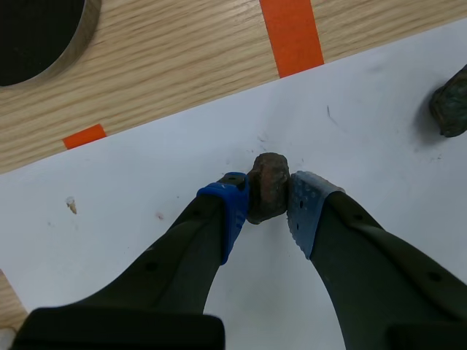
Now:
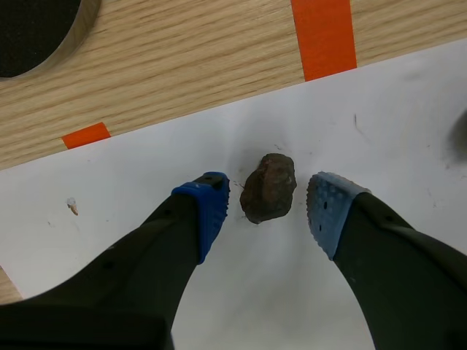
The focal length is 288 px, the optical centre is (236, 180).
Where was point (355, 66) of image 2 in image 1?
[323, 63]
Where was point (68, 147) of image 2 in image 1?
[67, 148]
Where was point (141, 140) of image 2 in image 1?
[135, 139]
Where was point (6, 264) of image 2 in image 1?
[6, 268]
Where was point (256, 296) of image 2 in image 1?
[250, 289]
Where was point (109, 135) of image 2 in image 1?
[106, 135]
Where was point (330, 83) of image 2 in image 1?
[302, 79]
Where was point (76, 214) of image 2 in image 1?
[75, 212]
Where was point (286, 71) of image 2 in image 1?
[262, 70]
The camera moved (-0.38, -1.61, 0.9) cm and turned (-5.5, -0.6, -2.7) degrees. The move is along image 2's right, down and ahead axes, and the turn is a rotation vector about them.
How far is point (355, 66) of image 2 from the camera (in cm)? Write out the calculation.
Same point in image 1: (323, 63)
Lens distortion: small
Corrected for the turn = (323, 63) rotated by (5.5, 0.6, 2.7) degrees = (337, 34)
Disparity in y = 34 − 66 = -32 px
Pixels from centre = 34 − 180 = -146 px
Depth = (focal length × move down − pixels from centre × move ahead) ÷ disparity = (288 × (-1.61) − (-146) × 0.9) ÷ (-32) = (-463.68 − (-131.4)) ÷ (-32) = -332.28 ÷ (-32) = 10.4 cm
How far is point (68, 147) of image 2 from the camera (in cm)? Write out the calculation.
Same point in image 1: (67, 148)
Lens distortion: small
Corrected for the turn = (67, 148) rotated by (5.5, 0.6, 2.7) degrees = (71, 112)
Disparity in y = 112 − 147 = -35 px
Pixels from centre = 112 − 180 = -68 px
Depth = (focal length × move down − pixels from centre × move ahead) ÷ disparity = (288 × (-1.61) − (-68) × 0.9) ÷ (-35) = (-463.68 − (-61.2)) ÷ (-35) = -402.48 ÷ (-35) = 11.5 cm
